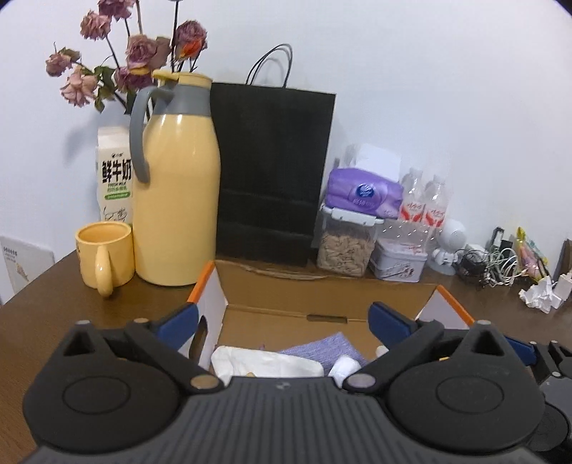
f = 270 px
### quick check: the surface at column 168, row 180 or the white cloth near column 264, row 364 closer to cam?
The white cloth near column 264, row 364.

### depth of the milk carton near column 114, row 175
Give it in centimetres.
40.3 centimetres from the camera.

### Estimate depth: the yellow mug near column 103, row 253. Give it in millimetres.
Estimated at 299 millimetres.

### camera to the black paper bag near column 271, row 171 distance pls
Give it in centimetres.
It's about 46.8 centimetres away.

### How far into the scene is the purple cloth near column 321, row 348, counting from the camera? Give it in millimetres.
I'd estimate 301 millimetres.

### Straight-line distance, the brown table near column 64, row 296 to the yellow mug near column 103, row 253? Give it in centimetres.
It comes to 10.7 centimetres.

